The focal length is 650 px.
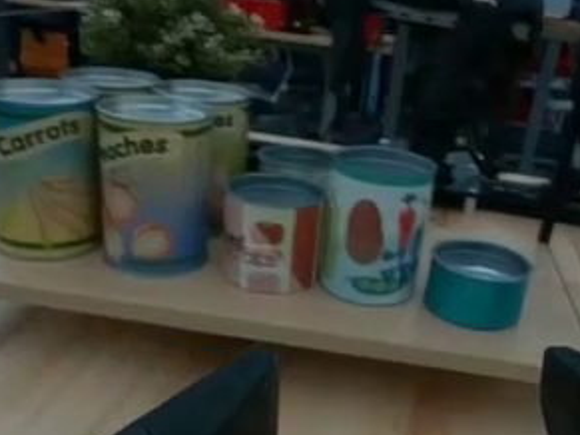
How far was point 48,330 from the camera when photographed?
0.422 meters

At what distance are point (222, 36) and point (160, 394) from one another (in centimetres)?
38.3

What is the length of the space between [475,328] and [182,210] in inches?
7.49

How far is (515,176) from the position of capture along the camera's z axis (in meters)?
0.809

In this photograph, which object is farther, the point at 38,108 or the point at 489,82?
the point at 489,82

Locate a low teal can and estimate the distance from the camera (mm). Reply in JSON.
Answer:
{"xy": [479, 284], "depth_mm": 364}

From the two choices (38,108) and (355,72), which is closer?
(38,108)

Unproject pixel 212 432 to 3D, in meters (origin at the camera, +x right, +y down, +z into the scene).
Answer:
(-0.009, 0.024, 0.072)

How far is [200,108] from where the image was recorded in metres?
0.415

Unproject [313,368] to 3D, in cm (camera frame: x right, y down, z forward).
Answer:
(1.6, 9.5, 40.2)

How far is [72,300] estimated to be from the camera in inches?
15.12

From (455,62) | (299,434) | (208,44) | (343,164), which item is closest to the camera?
(299,434)

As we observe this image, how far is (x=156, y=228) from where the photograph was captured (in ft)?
1.306

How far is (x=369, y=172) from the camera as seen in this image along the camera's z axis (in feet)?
1.260

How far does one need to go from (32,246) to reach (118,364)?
0.090m

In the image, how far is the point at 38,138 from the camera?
39.3 cm

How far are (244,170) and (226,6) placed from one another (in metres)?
0.245

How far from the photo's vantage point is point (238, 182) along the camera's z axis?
41.3 centimetres
